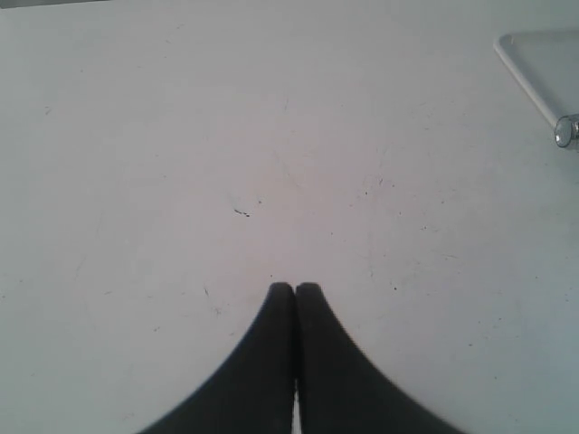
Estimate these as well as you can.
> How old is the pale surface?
The photo can't tell me that.
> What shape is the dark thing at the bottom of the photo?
It is roughly triangular, narrowing towards the top.
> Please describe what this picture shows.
A scuffed, pale, flat surface seen from above, with a dark pointed shape at the bottom and part of a light grey object with a shiny metallic piece at the right edge.
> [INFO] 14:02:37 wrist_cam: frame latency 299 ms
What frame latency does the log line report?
The log line reports a frame latency of 299 ms.
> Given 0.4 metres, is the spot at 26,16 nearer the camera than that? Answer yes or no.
No.
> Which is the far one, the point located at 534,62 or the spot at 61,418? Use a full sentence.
Looking at the point located at 534,62 and the spot at 61,418, the one further back is the point located at 534,62.
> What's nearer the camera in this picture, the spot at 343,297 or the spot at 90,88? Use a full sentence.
Between the spot at 343,297 and the spot at 90,88, the lens is nearest to the spot at 343,297.
